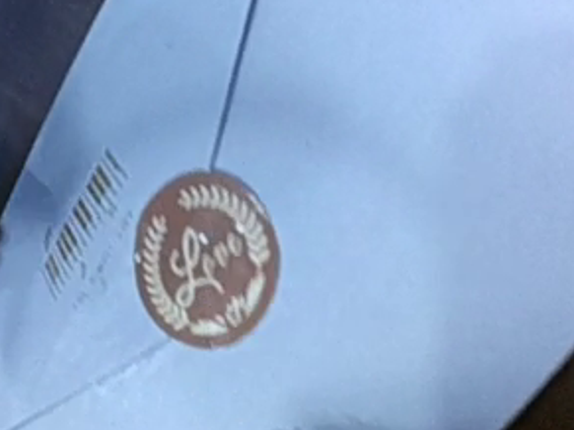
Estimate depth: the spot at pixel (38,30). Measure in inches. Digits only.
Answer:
6
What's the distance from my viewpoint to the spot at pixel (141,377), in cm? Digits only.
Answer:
12
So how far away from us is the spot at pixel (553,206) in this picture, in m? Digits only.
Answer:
0.08
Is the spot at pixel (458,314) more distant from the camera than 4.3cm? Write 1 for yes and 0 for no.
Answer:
1
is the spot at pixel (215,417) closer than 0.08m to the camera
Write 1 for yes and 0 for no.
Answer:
0
